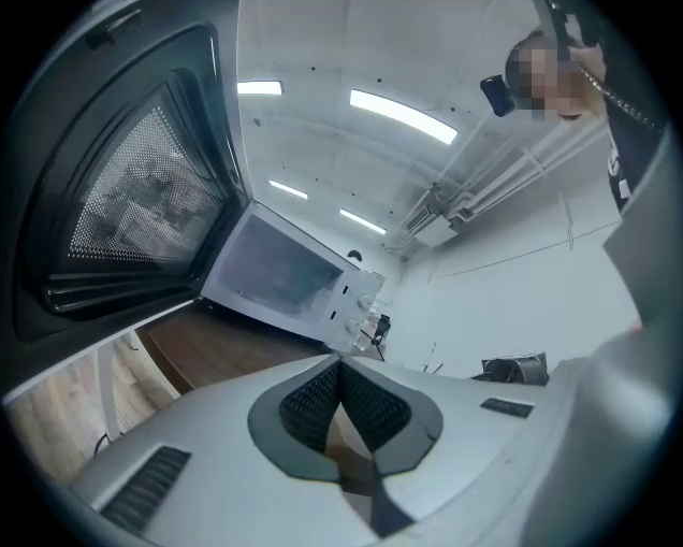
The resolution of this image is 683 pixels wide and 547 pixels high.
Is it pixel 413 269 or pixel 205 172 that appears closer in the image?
pixel 205 172

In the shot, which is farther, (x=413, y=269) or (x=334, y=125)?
(x=413, y=269)

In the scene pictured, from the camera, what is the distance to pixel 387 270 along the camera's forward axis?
15.760ft

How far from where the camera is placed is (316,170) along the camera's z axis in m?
3.450

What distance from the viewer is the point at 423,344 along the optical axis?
2.434 m

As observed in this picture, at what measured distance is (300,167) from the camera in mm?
3522

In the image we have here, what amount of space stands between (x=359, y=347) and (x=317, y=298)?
0.324 m

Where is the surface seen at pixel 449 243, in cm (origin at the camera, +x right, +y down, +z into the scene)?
(225.8, -63.2, 301.1)

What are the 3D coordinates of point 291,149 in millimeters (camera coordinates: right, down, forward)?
(-1131, -2809, 3082)

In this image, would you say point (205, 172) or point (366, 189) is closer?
point (205, 172)

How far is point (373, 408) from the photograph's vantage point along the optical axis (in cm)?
6.8

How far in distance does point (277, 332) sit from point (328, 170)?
383.7cm

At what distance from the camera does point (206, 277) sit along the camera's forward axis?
269 mm

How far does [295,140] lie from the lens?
109.43 inches

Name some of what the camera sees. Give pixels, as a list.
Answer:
- microwave (289, 282)

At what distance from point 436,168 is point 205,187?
121.78 inches

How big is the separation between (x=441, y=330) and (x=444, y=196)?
231.1cm

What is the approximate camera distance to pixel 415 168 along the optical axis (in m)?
2.361
